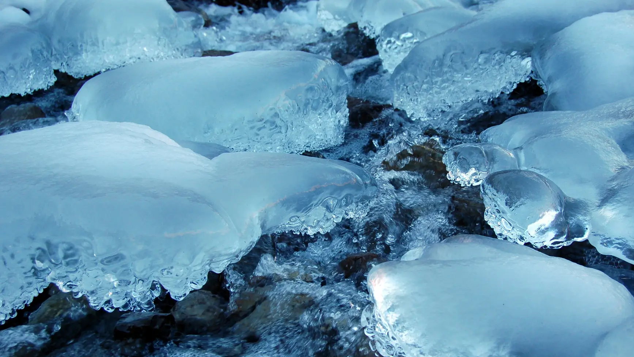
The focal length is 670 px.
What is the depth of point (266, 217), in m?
0.96
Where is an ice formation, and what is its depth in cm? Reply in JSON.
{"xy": [490, 306], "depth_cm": 82.0}
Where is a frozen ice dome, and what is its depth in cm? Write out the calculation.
Position in the image: (228, 99)
Endpoints: (77, 95), (344, 103)
Apparent size = √((344 − 77)² + (103 − 95)²) = 267 px
Physical size ≈ 50.4 cm
Depth = focal length × physical size / apparent size = 670 × 50.4 / 267 = 126.5 cm
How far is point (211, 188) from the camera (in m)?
0.94
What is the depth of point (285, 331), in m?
1.00
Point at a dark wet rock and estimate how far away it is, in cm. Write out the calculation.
Position in the image: (61, 309)
Endpoints: (29, 315), (88, 304)
Apparent size = √((88 − 29)² + (315 − 304)²) = 60 px
Physical size ≈ 9.4 cm
Depth = focal length × physical size / apparent size = 670 × 9.4 / 60 = 105.0 cm
